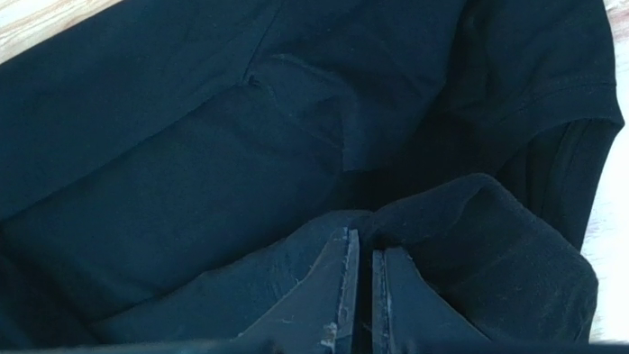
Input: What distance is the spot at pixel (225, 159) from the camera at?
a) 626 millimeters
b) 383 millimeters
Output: b)
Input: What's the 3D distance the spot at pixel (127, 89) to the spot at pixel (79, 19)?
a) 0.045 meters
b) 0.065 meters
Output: b)
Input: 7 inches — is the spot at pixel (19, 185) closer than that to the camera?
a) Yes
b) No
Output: b)
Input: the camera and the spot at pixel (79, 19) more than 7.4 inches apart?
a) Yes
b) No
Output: a)
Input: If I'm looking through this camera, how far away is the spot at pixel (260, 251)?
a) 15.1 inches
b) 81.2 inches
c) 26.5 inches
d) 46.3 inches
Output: a)
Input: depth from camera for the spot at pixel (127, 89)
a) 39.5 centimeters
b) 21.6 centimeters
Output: a)
